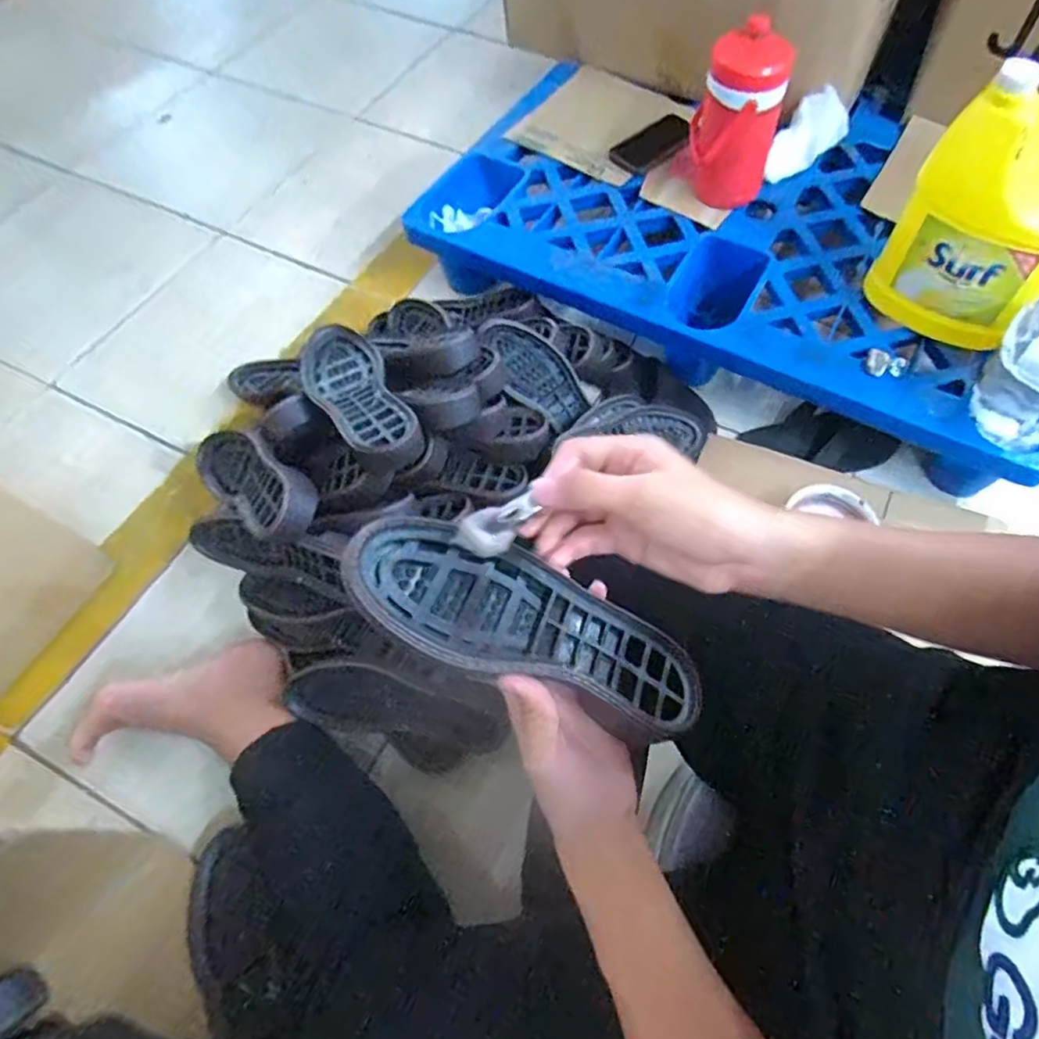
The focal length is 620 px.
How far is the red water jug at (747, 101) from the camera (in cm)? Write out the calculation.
Edge pixels: (764, 15), (712, 208)
Actual size ≈ 29.5 cm
Size in pixels = sqrt((764 - 712)^2 + (208 - 15)^2) = 200 px
Distance from the camera = focal length * actual size / size in pixels = 620 * 29.5 / 200 = 91.5 cm
